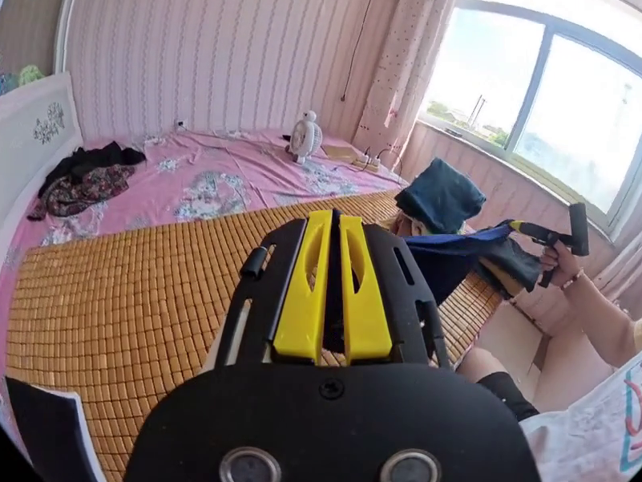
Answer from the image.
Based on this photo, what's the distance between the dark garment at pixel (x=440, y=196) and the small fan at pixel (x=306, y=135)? 79.3 centimetres
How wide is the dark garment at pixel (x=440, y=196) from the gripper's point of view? 22.7 centimetres
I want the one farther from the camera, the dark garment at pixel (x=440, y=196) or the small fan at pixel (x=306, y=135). The small fan
